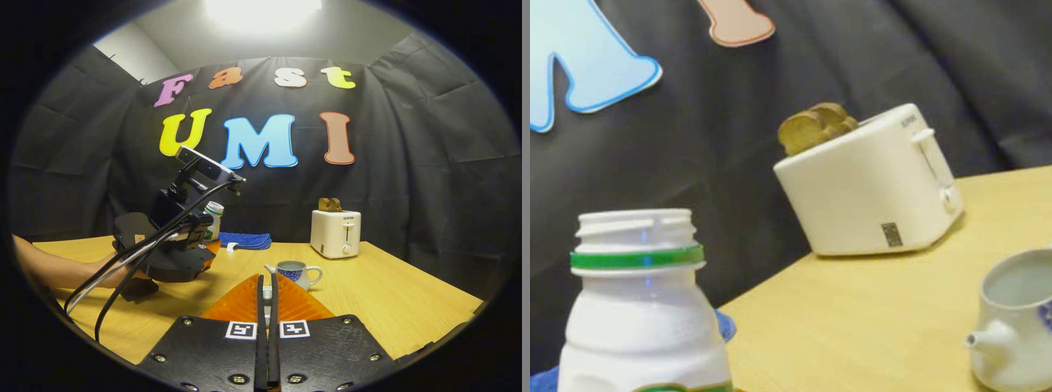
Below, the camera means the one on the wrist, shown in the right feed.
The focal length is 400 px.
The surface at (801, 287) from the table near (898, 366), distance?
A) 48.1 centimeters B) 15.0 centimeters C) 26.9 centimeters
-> C) 26.9 centimeters
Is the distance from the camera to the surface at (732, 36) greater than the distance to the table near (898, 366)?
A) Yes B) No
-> A) Yes
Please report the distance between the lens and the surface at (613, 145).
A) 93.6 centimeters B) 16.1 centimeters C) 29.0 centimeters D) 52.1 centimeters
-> D) 52.1 centimeters
